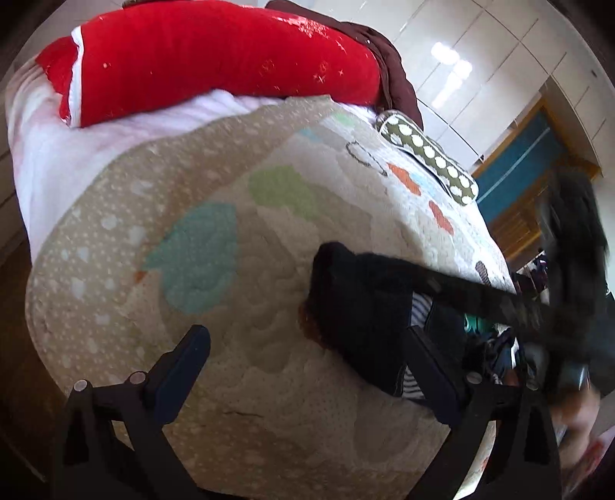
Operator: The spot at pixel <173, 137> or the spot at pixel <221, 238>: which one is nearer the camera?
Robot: the spot at pixel <221, 238>
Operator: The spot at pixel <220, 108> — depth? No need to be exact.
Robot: 29 centimetres
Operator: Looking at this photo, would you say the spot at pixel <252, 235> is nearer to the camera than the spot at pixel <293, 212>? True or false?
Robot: true
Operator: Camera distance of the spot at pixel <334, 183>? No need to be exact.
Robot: 30 centimetres
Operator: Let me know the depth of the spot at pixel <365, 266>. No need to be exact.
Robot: 18 centimetres
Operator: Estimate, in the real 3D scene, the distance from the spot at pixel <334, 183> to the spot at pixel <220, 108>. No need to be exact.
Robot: 21 centimetres
